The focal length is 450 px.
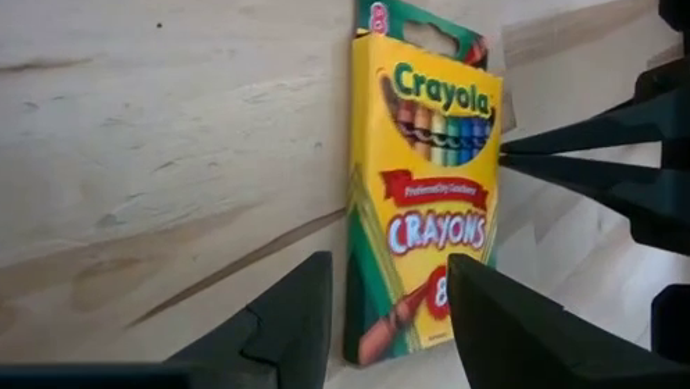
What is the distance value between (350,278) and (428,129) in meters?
0.054

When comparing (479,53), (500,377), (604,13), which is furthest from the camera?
(604,13)

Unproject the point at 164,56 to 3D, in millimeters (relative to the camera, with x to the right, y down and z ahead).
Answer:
(-41, -31, 102)

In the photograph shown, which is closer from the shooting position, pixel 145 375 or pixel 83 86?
pixel 145 375

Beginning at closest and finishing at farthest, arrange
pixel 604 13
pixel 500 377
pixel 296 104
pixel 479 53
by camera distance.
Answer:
1. pixel 500 377
2. pixel 296 104
3. pixel 479 53
4. pixel 604 13

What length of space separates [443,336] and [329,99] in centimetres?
8.9

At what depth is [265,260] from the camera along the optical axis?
0.120m

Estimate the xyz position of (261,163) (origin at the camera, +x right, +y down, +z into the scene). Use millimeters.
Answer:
(-22, -8, 119)

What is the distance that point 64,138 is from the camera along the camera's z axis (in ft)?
0.294

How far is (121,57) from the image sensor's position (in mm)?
96

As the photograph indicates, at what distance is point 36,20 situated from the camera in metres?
0.086

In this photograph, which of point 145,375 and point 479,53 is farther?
point 479,53

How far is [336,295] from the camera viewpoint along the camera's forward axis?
13.6 cm

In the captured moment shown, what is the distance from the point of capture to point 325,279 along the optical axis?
0.092 meters

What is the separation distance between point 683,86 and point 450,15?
0.086 m

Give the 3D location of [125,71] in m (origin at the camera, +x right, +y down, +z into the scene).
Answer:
(-0.047, -0.026, 0.097)

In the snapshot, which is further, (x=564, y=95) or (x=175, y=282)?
(x=564, y=95)

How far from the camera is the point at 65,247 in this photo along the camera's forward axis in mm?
90

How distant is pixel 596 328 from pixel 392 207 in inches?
3.00

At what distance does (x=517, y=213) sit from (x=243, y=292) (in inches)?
5.34

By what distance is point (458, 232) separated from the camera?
15.7 centimetres

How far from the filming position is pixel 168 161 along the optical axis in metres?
0.103
